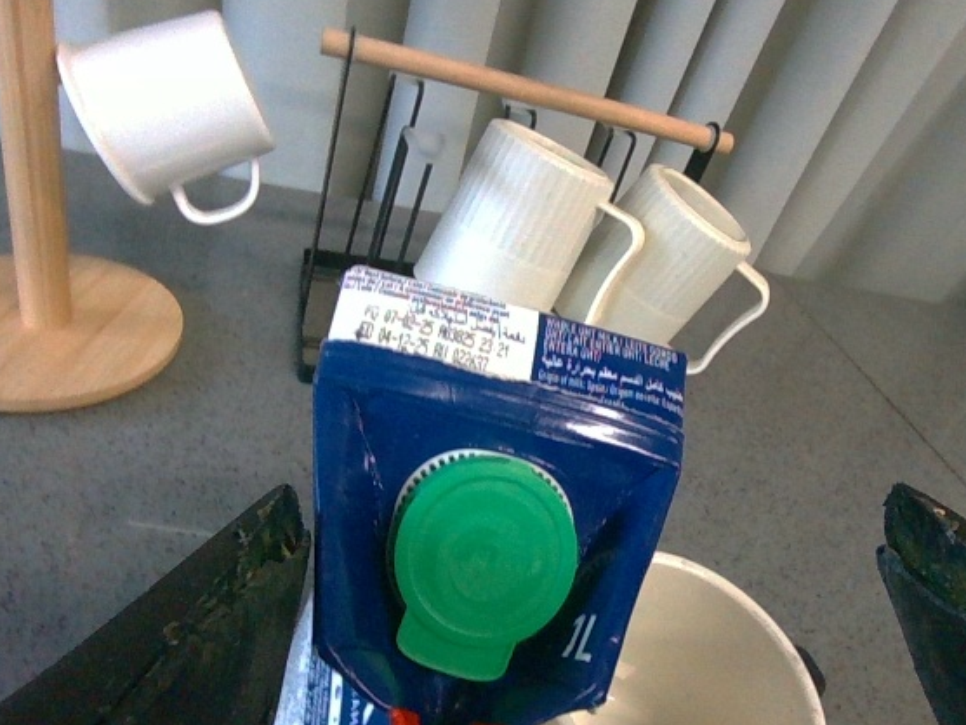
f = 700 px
If the photo were rotated 90 degrees clockwise, which would be further left: the wooden mug tree or the green cap @ (487, 538)?
Answer:
the green cap
If the image were flipped left-to-right, on which side of the wooden mug tree would the green cap @ (487, 538) be, left or right?
Answer:
left
After rotating the photo 90 degrees counterclockwise, is the wooden mug tree higher or lower than the green cap @ (487, 538)?
Answer:
lower
If a sonar at the camera pinged, whose echo would come back first, the green cap @ (487, 538) or the wooden mug tree?
Answer:
the green cap
